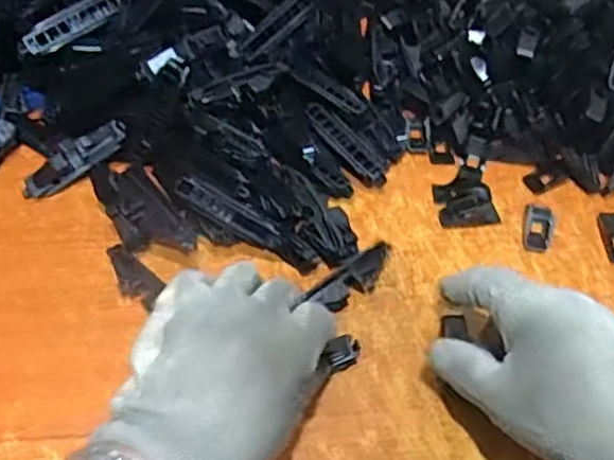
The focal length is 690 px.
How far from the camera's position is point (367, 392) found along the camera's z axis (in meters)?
0.40

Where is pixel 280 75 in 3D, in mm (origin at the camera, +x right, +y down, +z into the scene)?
(-19, -113, 503)

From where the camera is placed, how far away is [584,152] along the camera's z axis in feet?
1.66

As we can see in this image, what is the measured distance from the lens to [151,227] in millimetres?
437

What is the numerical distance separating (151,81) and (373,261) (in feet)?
0.64

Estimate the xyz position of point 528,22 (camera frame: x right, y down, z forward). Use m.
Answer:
(0.171, -0.160, 0.531)

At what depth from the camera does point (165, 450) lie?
29.7 centimetres

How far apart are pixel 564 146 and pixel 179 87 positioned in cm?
28.3

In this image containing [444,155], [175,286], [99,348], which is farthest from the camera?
[444,155]

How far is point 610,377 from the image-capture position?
12.56 inches

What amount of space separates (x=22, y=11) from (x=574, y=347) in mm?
426

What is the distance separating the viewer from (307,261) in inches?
17.78

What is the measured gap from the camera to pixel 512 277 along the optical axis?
36.4 cm

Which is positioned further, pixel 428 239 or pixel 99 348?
pixel 428 239

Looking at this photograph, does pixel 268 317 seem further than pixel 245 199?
No

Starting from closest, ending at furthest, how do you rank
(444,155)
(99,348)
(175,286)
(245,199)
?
(175,286), (99,348), (245,199), (444,155)

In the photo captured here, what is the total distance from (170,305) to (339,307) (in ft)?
0.41

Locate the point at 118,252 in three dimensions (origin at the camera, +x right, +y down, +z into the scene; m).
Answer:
(-0.122, 0.015, 0.443)

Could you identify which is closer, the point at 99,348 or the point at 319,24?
the point at 99,348

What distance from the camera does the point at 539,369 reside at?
331mm

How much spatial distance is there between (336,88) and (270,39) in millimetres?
66

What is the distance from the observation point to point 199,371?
31.9cm

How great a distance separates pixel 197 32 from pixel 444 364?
0.984 ft
